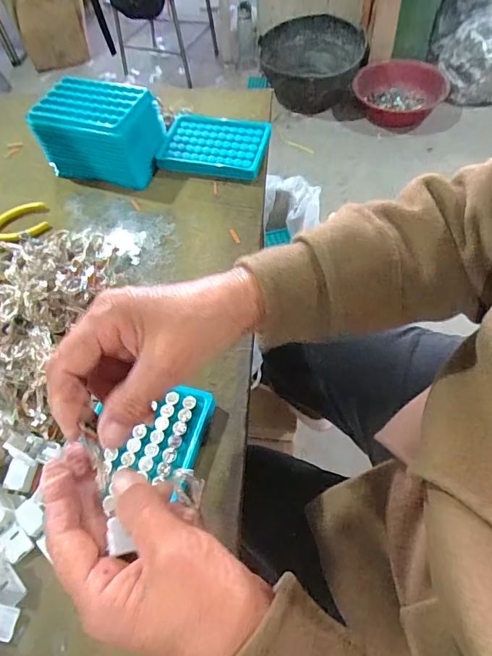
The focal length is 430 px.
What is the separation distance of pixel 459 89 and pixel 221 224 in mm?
1681

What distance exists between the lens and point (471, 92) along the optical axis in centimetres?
169.7

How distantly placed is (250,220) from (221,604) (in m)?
0.395

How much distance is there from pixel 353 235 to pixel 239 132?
348 mm

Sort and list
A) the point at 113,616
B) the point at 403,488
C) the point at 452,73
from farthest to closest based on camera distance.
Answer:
1. the point at 452,73
2. the point at 403,488
3. the point at 113,616

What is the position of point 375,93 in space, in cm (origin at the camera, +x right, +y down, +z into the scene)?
(51.0, -92.7, 171.3)

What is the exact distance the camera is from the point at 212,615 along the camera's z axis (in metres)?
0.198

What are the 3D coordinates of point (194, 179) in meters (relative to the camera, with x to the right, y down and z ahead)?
(-0.065, -0.187, 0.547)

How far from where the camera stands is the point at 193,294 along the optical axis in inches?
10.09

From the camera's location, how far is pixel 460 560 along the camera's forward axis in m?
0.205

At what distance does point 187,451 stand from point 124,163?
347 mm

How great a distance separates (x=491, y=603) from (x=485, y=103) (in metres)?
2.040

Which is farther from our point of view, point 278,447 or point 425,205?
point 278,447

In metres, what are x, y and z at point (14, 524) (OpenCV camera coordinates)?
(-0.178, 0.151, 0.333)

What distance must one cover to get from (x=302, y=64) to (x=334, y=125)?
0.446 metres

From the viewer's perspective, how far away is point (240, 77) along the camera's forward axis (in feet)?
7.142

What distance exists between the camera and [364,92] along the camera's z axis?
5.533 ft

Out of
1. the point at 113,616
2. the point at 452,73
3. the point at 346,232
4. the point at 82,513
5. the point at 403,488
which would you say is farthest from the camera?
the point at 452,73

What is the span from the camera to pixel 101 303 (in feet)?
0.782

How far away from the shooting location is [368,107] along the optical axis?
5.542 ft

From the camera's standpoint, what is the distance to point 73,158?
53.2cm

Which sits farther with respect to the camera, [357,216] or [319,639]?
[357,216]

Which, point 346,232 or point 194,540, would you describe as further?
point 346,232
